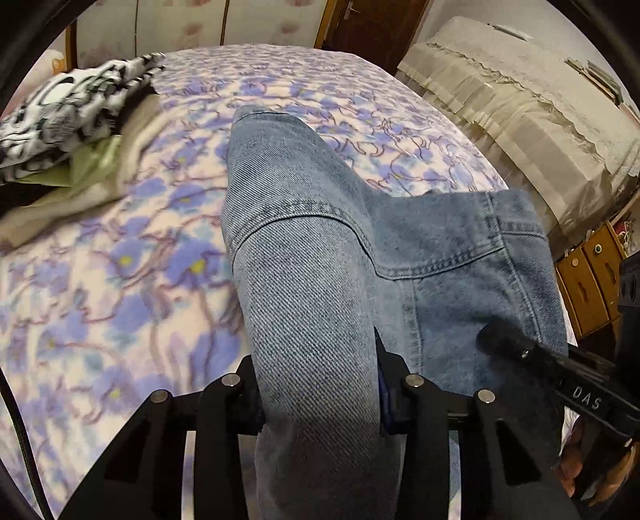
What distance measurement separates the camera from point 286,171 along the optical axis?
0.130m

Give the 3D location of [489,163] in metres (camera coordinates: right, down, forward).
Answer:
(0.419, -0.268, 0.458)

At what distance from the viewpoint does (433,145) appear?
0.420 m

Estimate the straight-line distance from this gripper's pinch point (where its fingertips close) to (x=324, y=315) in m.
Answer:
0.047

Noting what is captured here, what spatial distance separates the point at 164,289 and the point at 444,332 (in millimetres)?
230

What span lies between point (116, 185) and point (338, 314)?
29.4 cm

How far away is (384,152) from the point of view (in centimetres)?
34.8

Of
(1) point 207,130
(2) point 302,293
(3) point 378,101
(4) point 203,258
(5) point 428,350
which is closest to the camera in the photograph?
(2) point 302,293

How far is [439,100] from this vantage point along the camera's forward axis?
3.236 ft

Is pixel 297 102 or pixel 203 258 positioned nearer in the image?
pixel 203 258

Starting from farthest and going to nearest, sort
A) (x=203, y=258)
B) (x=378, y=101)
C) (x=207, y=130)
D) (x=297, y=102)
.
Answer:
(x=378, y=101), (x=297, y=102), (x=207, y=130), (x=203, y=258)

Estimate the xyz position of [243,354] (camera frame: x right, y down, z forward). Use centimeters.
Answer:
(-5.8, 6.3, 17.6)

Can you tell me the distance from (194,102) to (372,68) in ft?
2.615

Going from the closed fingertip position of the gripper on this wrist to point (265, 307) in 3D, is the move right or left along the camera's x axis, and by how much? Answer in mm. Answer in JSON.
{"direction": "left", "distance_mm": 19}

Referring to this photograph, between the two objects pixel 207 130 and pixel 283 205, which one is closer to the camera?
pixel 283 205

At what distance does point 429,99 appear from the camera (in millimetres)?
1048

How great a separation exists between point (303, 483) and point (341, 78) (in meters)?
0.825

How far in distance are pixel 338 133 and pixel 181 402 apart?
1.306 ft

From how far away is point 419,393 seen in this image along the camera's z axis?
0.072 meters

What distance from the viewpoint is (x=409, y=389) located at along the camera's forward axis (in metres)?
0.074

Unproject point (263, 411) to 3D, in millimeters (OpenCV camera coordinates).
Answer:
(-19, 48, 73)

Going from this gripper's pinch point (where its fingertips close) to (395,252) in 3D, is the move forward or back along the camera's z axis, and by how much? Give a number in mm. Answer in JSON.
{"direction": "forward", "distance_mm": 62}

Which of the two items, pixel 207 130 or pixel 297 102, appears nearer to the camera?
pixel 207 130

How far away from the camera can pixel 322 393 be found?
0.074 metres

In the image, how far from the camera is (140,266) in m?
0.184

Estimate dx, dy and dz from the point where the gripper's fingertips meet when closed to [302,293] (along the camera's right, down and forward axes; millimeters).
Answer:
(-6, -27, -40)

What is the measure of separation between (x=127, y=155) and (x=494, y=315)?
0.429 metres
